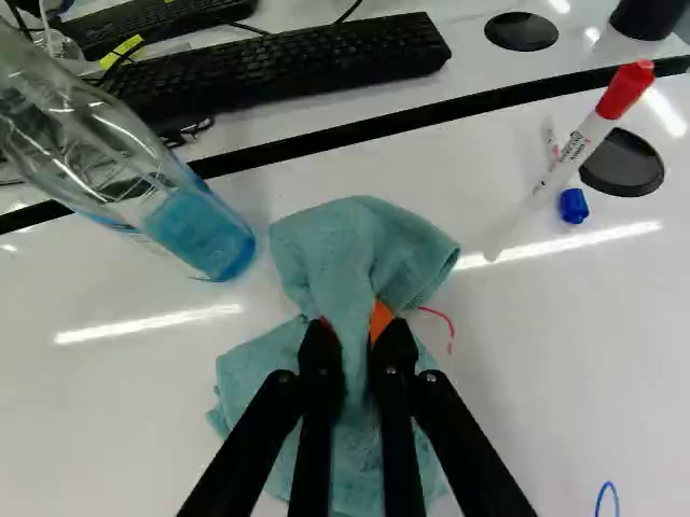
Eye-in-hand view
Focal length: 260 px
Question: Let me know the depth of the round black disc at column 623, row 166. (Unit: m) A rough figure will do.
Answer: Approx. 0.24 m

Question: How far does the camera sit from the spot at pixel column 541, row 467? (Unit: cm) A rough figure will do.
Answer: Approx. 16 cm

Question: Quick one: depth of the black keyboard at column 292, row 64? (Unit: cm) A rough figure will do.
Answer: Approx. 30 cm

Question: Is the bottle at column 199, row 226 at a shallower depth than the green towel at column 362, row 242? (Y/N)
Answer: N

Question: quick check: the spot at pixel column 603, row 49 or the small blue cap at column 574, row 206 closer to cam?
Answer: The small blue cap at column 574, row 206

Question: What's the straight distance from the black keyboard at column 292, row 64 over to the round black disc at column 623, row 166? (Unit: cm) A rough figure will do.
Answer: Approx. 36 cm

